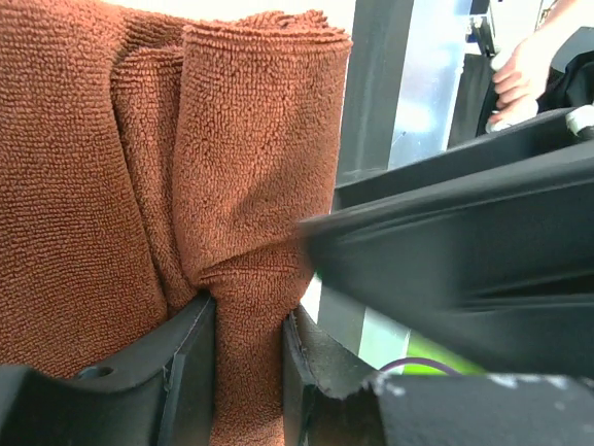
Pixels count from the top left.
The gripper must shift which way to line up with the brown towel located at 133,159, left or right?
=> left
